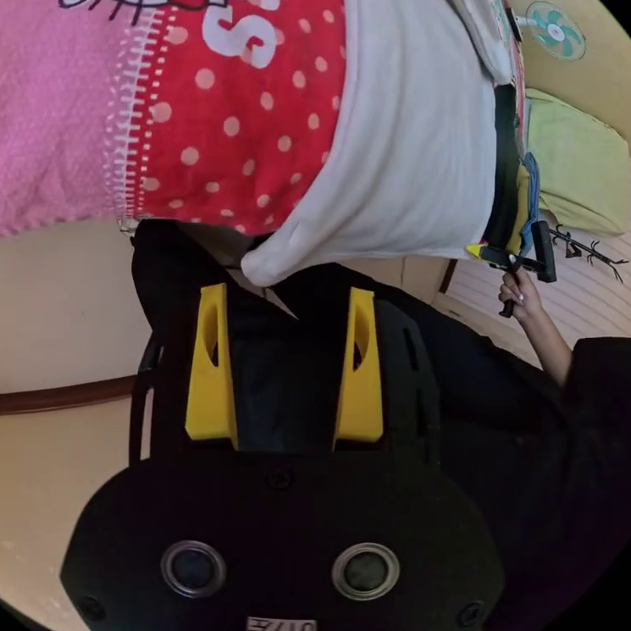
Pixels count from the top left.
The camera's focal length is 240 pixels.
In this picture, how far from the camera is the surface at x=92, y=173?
0.070 meters
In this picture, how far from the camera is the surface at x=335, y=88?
0.105 meters
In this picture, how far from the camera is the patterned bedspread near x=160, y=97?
0.060 meters
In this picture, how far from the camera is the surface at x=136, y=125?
0.064 meters
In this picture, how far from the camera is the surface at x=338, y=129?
0.124 meters
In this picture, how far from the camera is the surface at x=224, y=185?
0.122 meters
